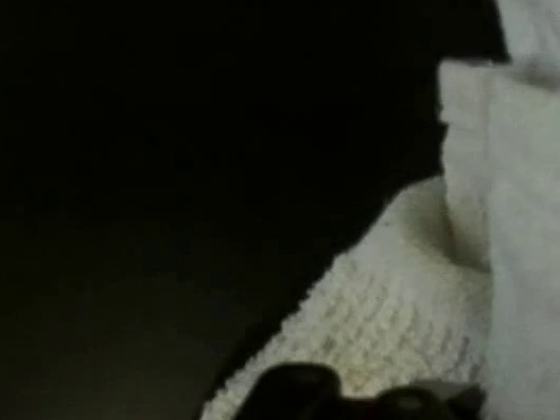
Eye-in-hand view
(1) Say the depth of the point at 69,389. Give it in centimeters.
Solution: Somewhere near 21.2 cm.
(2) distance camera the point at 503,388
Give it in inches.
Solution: Somewhere near 4.7 in.
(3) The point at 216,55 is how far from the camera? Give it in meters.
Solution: The point at 216,55 sits about 0.182 m away.
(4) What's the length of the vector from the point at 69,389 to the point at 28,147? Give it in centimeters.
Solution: I get 6.4 cm.
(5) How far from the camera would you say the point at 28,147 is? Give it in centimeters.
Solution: Its depth is about 19.2 cm.
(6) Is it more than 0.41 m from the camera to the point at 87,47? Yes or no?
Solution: no
